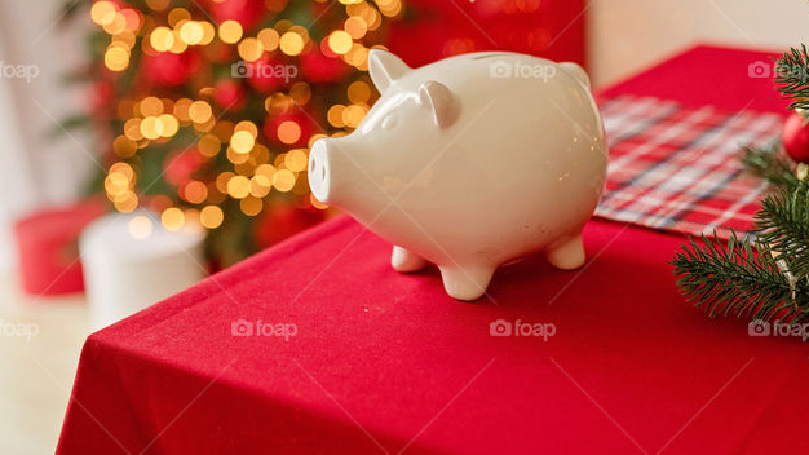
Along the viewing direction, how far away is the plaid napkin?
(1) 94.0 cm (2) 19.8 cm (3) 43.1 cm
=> (1) 94.0 cm
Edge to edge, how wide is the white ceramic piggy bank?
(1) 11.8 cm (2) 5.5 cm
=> (1) 11.8 cm
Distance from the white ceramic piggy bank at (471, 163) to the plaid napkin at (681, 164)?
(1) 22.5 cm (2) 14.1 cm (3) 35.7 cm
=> (1) 22.5 cm
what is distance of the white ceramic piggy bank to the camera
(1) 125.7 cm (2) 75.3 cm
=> (2) 75.3 cm
